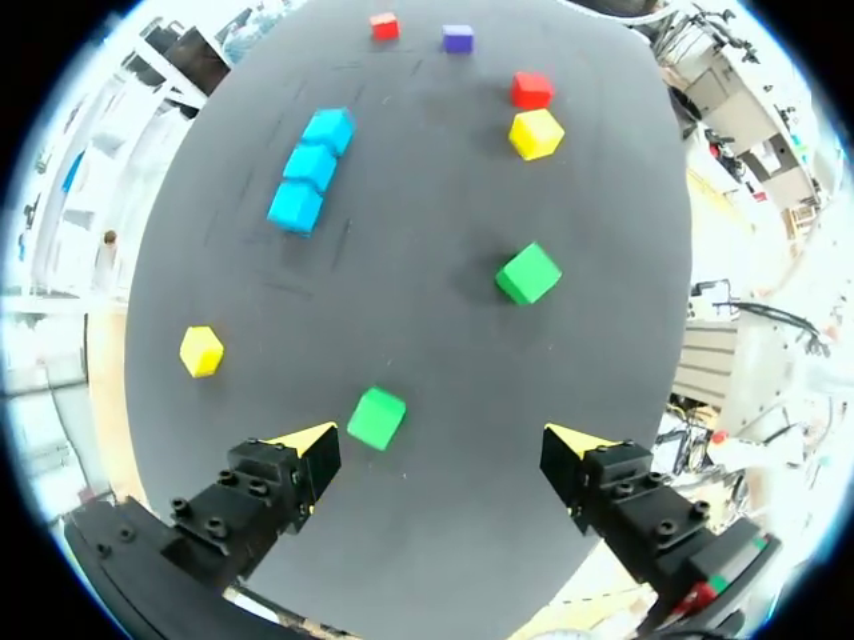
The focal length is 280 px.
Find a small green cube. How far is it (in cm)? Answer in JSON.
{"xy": [529, 274], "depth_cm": 17.5}
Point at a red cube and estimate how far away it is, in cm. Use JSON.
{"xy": [531, 92], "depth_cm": 17.7}
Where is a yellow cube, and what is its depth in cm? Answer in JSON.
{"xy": [203, 350], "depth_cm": 18.2}
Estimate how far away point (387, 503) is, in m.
0.205
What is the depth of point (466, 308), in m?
0.205
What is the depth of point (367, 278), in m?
0.206
